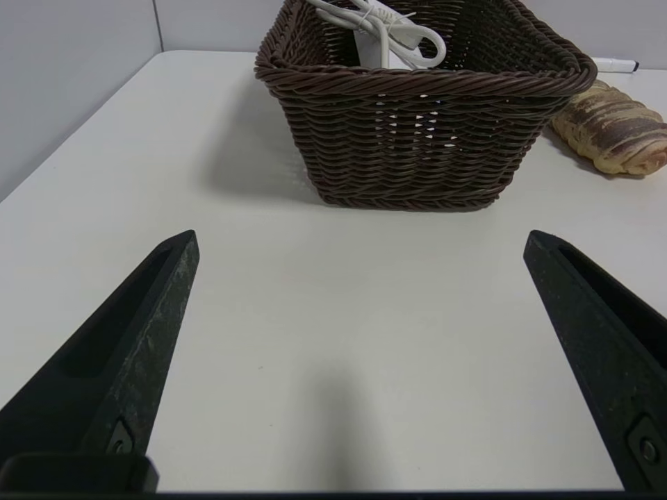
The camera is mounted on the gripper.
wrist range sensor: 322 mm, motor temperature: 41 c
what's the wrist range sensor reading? the wrist range sensor reads 322 mm.
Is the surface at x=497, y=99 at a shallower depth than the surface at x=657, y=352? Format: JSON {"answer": false}
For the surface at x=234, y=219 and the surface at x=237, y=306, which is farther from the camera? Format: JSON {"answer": "surface at x=234, y=219"}
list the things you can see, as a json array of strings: ["dark brown woven basket", "white cord", "pastry or bread roll", "white pen or marker", "white table", "black gripper fingers"]
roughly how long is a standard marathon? about 42.2 kilometres
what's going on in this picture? a gripper's two dark fingers are open over a white table, with a dark brown woven basket holding a white cord and something that looks like a pastry off to the right.
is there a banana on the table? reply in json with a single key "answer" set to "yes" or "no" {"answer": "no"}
